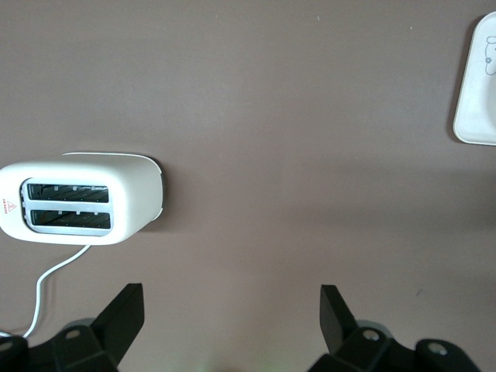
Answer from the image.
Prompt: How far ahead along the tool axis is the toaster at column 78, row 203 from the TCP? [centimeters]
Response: 30.6

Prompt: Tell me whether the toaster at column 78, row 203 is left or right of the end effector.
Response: left

